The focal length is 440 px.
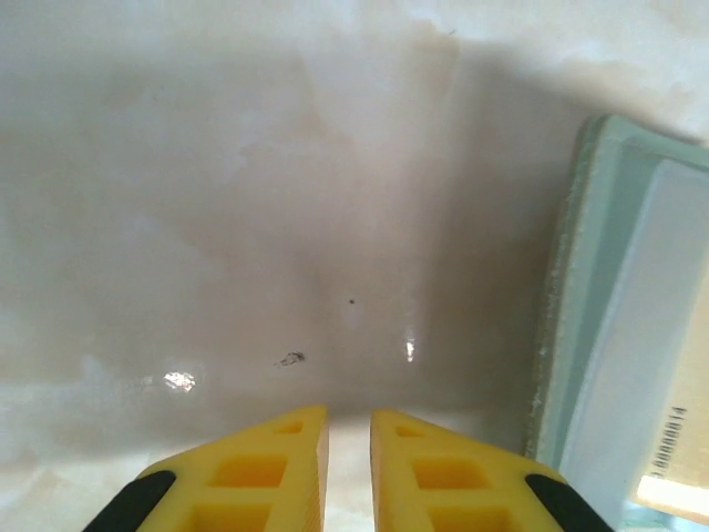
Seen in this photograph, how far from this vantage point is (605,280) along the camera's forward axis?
9.9 cm

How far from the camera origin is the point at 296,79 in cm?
8.6

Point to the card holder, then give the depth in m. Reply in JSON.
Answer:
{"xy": [576, 333], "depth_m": 0.101}

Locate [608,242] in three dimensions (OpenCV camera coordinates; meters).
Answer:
(0.059, -0.006, 0.097)

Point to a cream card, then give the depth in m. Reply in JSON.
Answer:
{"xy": [678, 448], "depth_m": 0.109}

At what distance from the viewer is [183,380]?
99 millimetres

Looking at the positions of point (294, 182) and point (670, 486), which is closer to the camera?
point (294, 182)

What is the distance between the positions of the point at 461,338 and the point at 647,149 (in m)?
0.06

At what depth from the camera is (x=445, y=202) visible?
3.78 inches

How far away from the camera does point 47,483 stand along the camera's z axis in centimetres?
10.2

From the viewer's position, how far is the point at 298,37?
8.4 cm

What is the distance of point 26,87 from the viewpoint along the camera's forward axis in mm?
81

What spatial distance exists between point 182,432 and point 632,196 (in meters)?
0.12

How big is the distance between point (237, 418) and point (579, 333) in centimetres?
8.3

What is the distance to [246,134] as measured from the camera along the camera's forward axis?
0.287 ft

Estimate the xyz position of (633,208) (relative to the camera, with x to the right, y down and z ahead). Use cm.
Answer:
(6.4, -1.4, 9.6)

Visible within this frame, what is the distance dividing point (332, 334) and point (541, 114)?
6.7 cm

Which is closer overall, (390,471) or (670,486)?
(390,471)

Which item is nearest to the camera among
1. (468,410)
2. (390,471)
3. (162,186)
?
(390,471)
